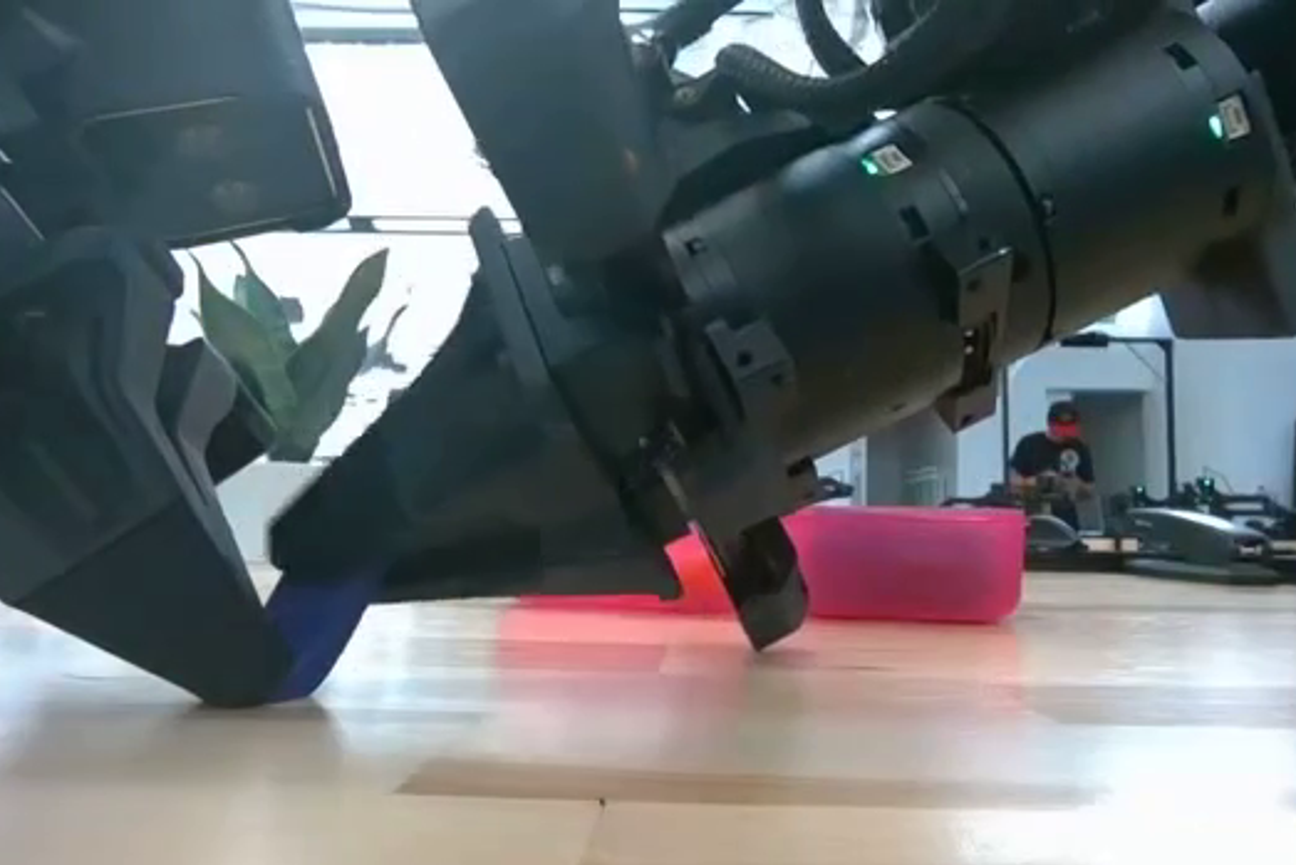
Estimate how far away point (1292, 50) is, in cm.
16.8
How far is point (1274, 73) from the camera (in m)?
0.17
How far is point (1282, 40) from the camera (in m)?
0.17
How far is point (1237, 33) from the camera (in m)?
0.18
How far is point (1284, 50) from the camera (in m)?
0.17
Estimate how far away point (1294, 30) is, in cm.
16.7
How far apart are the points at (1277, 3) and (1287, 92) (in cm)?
1.9
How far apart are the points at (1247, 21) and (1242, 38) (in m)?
0.004
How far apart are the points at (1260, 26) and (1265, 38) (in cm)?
0.3
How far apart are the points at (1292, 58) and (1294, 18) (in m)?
0.008
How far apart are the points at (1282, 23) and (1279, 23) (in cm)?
0.1
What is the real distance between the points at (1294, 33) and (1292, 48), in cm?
0.3
